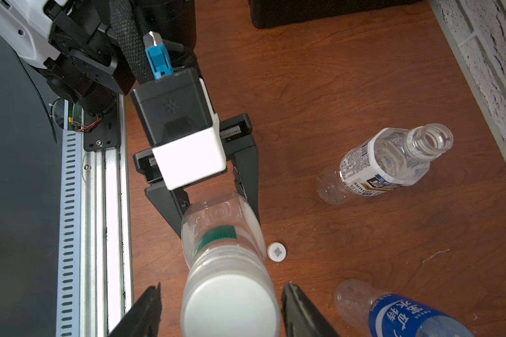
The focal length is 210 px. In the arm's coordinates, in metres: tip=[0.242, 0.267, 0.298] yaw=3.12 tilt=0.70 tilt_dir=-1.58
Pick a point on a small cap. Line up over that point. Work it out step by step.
Small cap: at (277, 252)
Spot straight below the gripper: (224, 299)
Offset right in the picture ~ 0.086 m
Offset up in the picture ~ -0.003 m
Picture right, in the arm's axes = (cos(yaw), sin(yaw)) = (cos(3.12), sin(3.12)) = (-1.000, 0.022)
Picture up, in the arm's axes = (-sin(yaw), cos(yaw)) = (-0.022, -1.000)
Move = offset right * picture right + offset up * picture up = 0.086 * (-1.000, 0.022) + (-0.003) * (-0.022, -1.000) = (-0.086, 0.005) m
Target = tip + move = (0.242, 0.267) + (-0.086, 0.005) = (0.156, 0.272) m
Distance to move = sqrt((-0.086)**2 + 0.005**2) = 0.086 m
Lined up to begin with (within 0.02 m)? 0.086 >= 0.02, so no
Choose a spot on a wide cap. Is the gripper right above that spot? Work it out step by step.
Wide cap: at (231, 320)
Spot straight below the gripper: (224, 299)
Offset right in the picture ~ 0.002 m
Offset up in the picture ~ -0.002 m
Picture right, in the arm's axes = (cos(yaw), sin(yaw)) = (cos(3.12), sin(3.12)) = (-1.000, 0.022)
Picture up, in the arm's axes = (-sin(yaw), cos(yaw)) = (-0.022, -1.000)
Move = offset right * picture right + offset up * picture up = 0.002 * (-1.000, 0.022) + (-0.002) * (-0.022, -1.000) = (-0.002, 0.002) m
Target = tip + move = (0.242, 0.267) + (-0.002, 0.002) = (0.240, 0.269) m
Distance to move = sqrt((-0.002)**2 + 0.002**2) = 0.003 m
Lined up (within 0.02 m)? 0.003 < 0.02, so yes
